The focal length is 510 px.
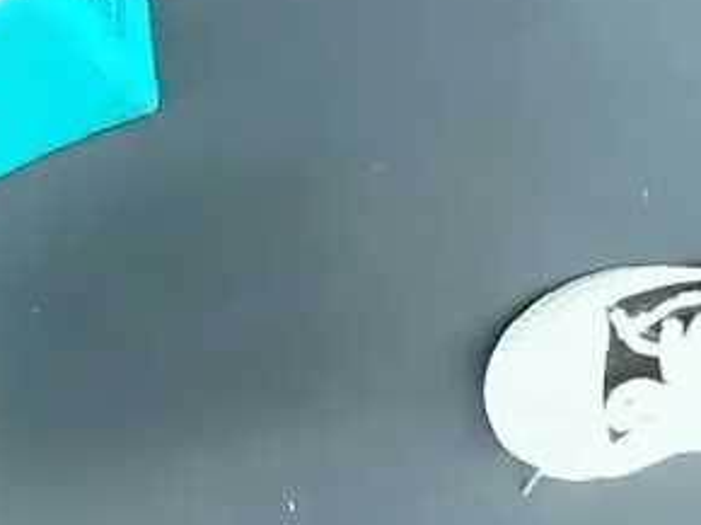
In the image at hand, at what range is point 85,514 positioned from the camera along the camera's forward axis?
0.832 ft

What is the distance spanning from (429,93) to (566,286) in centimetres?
12.7

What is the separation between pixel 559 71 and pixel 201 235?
0.217 metres

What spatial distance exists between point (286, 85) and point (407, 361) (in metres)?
0.160

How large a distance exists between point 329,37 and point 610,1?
7.01 inches

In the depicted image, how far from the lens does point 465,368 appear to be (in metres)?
0.260

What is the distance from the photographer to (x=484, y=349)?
26.1cm

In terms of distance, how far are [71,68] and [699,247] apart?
1.140 feet

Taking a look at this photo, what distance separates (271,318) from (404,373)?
75 millimetres

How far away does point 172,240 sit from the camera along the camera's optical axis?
259 millimetres

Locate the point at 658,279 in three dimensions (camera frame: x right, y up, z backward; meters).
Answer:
(0.161, -0.002, -0.235)

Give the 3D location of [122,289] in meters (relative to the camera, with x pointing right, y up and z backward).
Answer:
(-0.123, -0.009, -0.258)

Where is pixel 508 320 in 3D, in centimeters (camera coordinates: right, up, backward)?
(8.4, -2.9, -26.2)

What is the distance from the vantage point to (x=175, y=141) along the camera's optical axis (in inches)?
10.26

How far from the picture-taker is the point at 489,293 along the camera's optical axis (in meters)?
0.262

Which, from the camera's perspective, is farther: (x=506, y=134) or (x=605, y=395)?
(x=506, y=134)

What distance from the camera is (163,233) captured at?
10.20 inches

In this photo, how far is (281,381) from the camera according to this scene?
0.258m

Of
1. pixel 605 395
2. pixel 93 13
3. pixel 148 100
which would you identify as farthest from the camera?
pixel 148 100

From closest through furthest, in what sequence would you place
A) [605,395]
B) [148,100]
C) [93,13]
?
[93,13]
[605,395]
[148,100]

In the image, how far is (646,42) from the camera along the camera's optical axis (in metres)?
0.269

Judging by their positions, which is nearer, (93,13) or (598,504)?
(93,13)
